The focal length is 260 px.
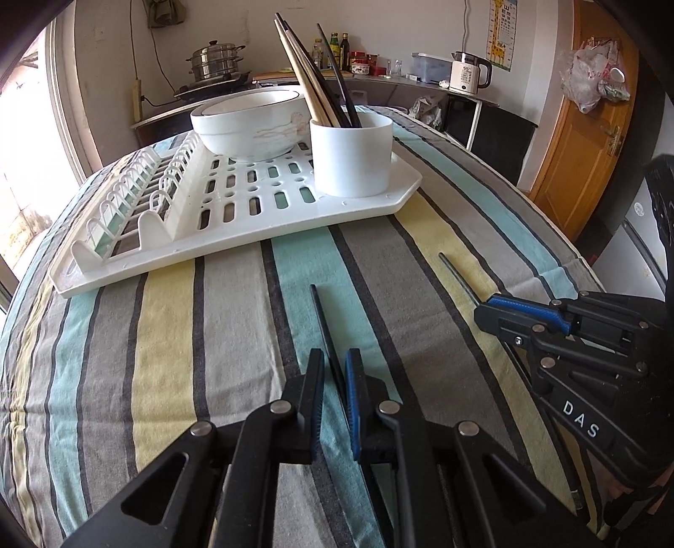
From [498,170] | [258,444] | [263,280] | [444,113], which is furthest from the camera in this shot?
[498,170]

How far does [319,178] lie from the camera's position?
0.206 m

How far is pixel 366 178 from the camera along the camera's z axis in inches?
7.41

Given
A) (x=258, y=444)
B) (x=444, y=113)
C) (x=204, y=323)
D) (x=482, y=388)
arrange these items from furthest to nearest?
(x=444, y=113) → (x=204, y=323) → (x=482, y=388) → (x=258, y=444)

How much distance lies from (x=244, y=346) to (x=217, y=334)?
1.9 centimetres

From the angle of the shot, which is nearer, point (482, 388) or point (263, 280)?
point (482, 388)

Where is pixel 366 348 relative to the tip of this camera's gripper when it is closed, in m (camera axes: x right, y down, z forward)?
(0.018, -0.004, 0.003)

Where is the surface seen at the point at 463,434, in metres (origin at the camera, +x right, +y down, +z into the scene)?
(0.038, 0.043, 0.060)

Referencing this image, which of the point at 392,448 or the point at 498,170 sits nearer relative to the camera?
the point at 392,448

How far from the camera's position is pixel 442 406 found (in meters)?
0.113

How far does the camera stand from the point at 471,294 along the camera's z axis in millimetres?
157

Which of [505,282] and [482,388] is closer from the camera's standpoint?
[482,388]

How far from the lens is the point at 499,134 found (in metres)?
1.230

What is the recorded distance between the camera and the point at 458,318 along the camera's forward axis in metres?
0.146

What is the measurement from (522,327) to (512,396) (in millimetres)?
42

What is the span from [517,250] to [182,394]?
0.273 m

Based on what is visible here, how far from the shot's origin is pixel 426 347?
134 mm

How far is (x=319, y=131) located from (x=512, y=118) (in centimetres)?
183.6

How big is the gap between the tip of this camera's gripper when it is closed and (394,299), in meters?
0.052

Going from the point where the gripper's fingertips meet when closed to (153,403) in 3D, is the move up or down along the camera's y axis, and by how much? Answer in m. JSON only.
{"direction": "down", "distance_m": 0.028}

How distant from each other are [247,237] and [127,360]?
0.117m

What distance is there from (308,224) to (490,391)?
6.18 inches

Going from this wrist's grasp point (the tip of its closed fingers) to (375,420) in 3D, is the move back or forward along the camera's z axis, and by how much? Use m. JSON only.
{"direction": "back", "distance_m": 0.058}

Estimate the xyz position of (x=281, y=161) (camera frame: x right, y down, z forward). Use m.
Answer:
(-0.058, -0.144, 0.262)

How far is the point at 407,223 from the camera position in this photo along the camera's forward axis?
0.660 ft

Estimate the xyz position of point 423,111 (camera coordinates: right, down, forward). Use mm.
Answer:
(537, -1050, 1198)

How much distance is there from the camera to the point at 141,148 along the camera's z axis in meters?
0.902
